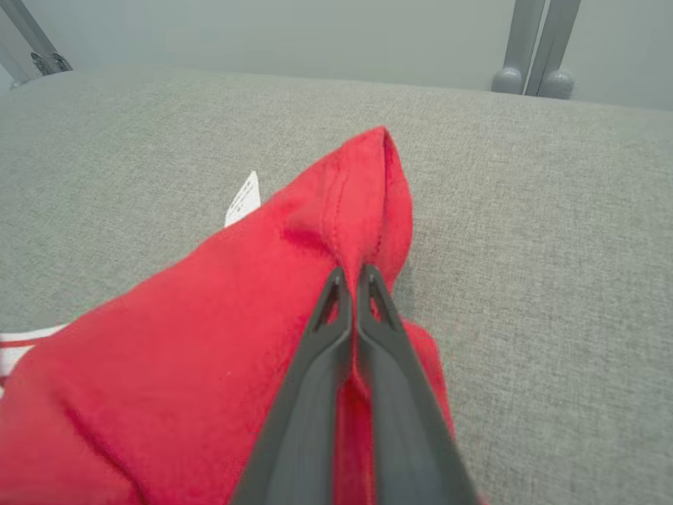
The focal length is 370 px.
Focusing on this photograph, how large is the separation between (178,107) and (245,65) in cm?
41.4

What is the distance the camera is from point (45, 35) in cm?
78.2

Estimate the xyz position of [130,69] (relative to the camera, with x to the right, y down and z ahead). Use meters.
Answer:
(-0.228, -0.202, 0.398)

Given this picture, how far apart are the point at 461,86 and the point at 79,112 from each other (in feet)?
1.620

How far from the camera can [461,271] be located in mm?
171

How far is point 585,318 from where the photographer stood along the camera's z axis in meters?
0.150

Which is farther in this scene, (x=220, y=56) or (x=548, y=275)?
(x=220, y=56)

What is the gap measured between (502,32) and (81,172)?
0.513 meters

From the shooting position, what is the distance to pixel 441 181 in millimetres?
209

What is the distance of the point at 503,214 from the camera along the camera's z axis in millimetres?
189

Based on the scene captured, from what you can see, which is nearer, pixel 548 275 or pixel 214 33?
pixel 548 275

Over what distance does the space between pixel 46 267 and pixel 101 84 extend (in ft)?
0.846

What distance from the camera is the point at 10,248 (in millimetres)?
230

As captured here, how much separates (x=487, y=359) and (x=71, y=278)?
0.721ft

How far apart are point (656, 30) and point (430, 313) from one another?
50.7 cm

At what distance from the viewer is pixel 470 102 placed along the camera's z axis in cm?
27.1

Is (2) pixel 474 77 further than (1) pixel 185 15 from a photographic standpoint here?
No

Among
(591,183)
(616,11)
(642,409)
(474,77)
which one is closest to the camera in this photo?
(642,409)

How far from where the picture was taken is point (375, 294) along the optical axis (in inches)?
3.78

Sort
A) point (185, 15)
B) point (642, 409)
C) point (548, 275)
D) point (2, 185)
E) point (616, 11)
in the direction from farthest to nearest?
point (185, 15) > point (616, 11) > point (2, 185) > point (548, 275) > point (642, 409)

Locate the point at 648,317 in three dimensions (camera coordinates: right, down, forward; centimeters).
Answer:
(13.0, 2.7, 14.7)

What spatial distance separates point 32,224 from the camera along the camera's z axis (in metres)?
0.240

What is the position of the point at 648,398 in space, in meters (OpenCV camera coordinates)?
(0.115, 0.054, 0.130)
